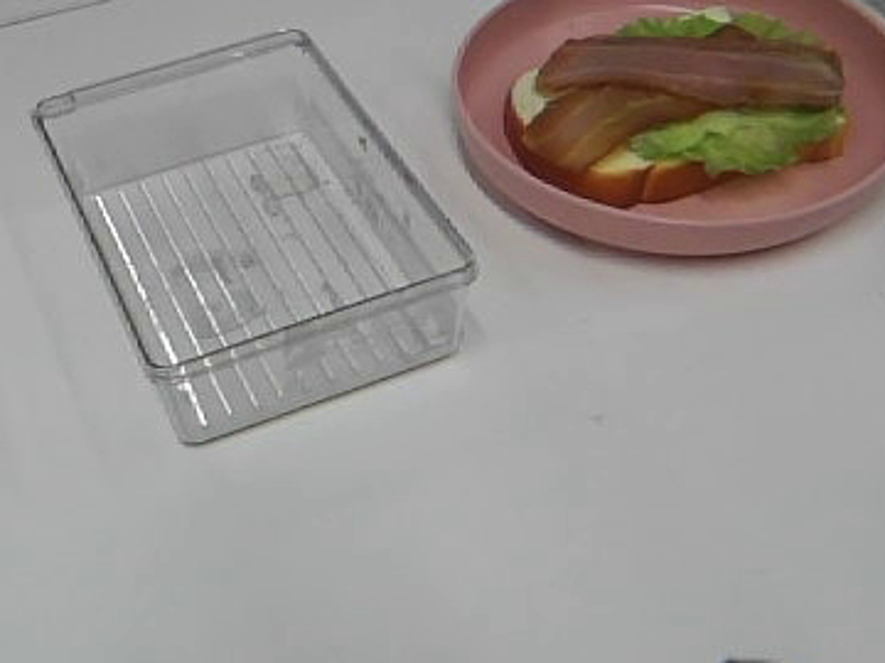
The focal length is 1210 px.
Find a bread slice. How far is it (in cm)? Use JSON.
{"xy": [623, 180], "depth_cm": 53.3}
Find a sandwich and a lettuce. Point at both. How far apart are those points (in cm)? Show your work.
Sandwich: at (660, 109), depth ~ 54.2 cm
Lettuce: at (731, 138), depth ~ 53.7 cm
Difference in the image plane ~ 3.3 cm
Depth difference = 54.2 - 53.7 = 0.5 cm
Total distance = sqrt(difference in the image plane**2 + depth difference**2) = sqrt(3.3**2 + 0.5**2) = 3.3 cm
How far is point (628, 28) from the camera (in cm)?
58.9
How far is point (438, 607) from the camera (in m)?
0.417
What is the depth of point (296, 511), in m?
0.448
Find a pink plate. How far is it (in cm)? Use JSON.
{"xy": [775, 207], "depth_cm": 53.6}
